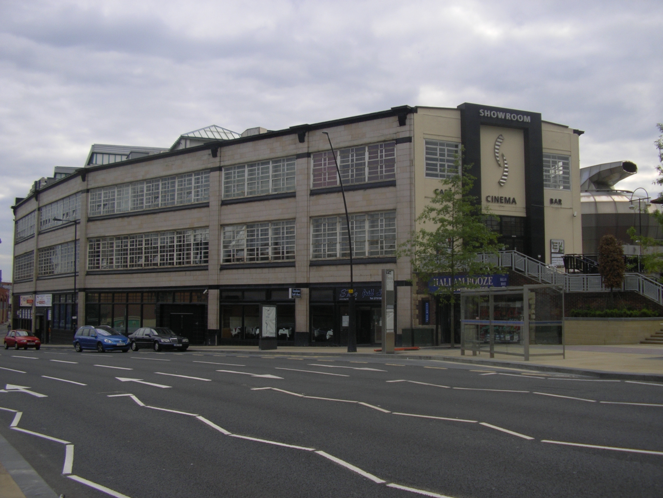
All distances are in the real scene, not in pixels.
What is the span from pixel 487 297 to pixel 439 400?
35.4ft

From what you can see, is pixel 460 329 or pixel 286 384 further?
pixel 460 329

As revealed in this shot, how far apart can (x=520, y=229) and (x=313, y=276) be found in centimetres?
1271

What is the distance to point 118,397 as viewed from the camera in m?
13.7

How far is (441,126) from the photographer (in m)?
33.4

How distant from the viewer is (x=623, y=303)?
2897 centimetres

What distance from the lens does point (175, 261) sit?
42.7 meters

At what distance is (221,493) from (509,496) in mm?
2993

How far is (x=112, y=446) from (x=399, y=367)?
12.5 meters

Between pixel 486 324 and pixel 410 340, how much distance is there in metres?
9.50

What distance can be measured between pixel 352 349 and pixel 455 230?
25.2 ft

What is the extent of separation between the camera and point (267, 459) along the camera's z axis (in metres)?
7.62

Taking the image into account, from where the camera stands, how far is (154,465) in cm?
759

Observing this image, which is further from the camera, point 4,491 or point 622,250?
point 622,250

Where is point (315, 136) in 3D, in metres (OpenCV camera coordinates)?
(-0.99, -6.95, 36.28)

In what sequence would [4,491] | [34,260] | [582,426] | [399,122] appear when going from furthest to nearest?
[34,260] → [399,122] → [582,426] → [4,491]

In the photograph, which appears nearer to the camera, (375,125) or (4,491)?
(4,491)

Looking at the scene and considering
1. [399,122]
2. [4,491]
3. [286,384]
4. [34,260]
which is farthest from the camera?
[34,260]

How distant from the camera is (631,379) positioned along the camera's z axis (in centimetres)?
1521

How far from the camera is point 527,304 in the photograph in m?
19.8

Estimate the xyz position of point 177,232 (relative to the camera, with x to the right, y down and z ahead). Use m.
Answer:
(-11.20, -1.17, 42.75)

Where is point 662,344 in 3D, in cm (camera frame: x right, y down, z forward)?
(1466, 423, 2605)

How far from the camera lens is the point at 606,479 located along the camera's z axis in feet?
20.9
